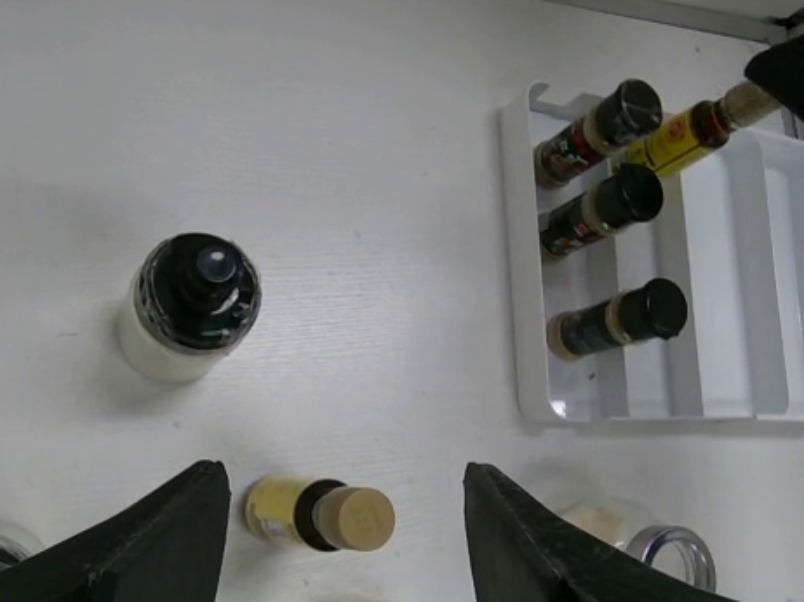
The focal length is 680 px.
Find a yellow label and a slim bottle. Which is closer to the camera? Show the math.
Yellow label: at (272, 496), depth ≈ 37.9 cm
Slim bottle: at (693, 134), depth ≈ 48.6 cm
Comparison: 37.9 < 48.6
Closer: yellow label
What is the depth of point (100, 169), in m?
0.41
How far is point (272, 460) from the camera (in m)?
0.44
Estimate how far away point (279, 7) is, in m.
0.48
